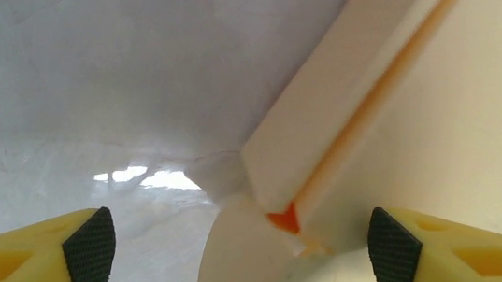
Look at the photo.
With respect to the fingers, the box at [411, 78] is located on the right.
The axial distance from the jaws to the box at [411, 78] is 0.015 m.
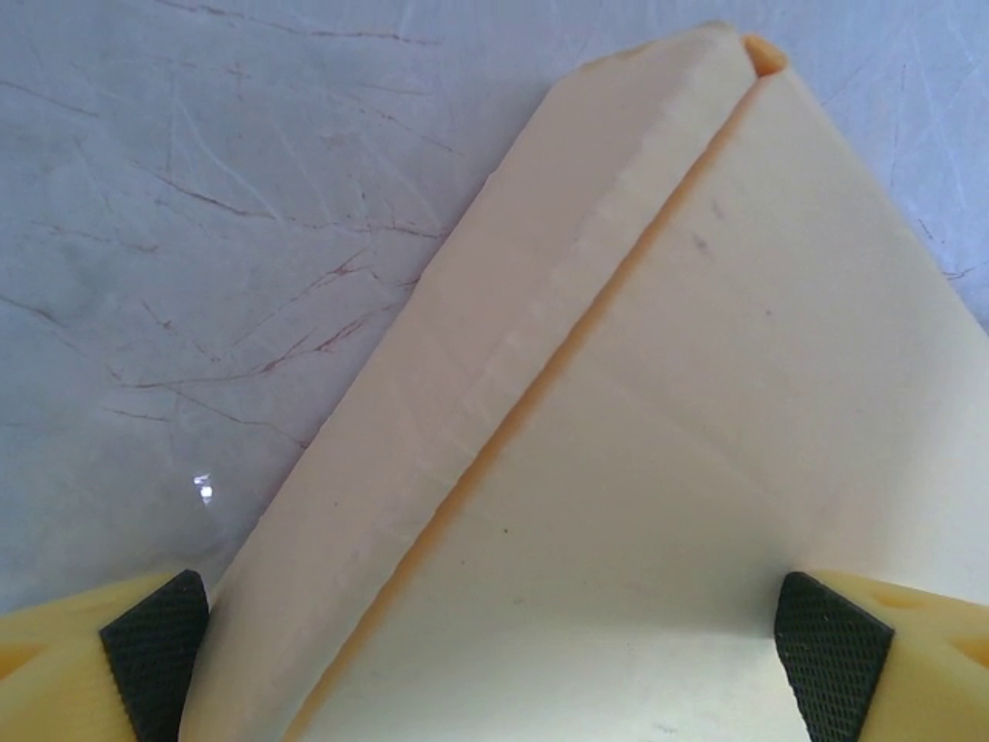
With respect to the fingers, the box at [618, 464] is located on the right.
